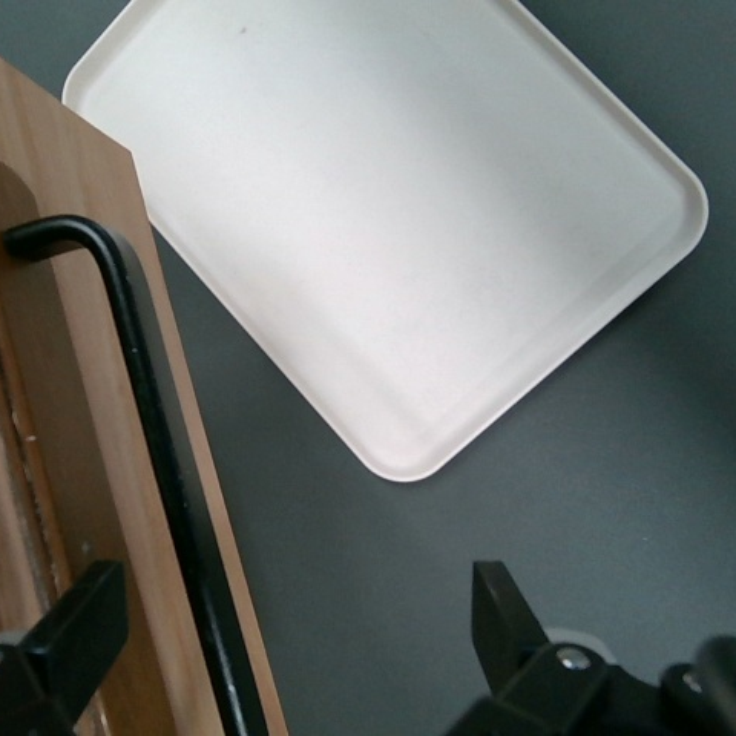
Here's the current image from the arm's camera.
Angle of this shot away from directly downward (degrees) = 7
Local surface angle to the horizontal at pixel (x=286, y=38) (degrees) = 1
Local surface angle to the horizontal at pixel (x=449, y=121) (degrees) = 0
